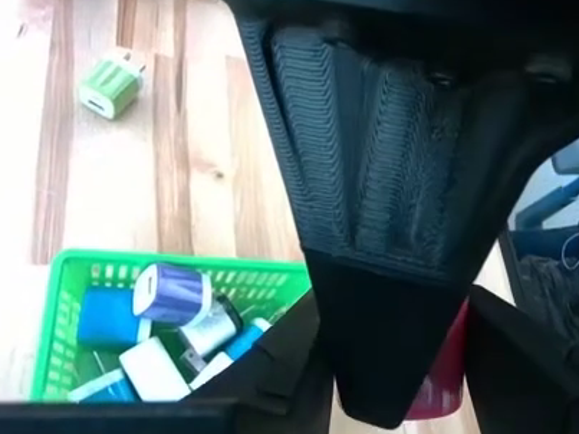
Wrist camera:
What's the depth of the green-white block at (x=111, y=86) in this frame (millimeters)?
354
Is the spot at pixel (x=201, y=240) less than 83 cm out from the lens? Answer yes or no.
Yes
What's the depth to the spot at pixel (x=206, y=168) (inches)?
15.1
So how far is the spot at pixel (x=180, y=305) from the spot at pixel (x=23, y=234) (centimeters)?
11.9
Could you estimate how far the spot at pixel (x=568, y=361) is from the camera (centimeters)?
6.2
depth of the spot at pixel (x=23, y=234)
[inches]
12.6
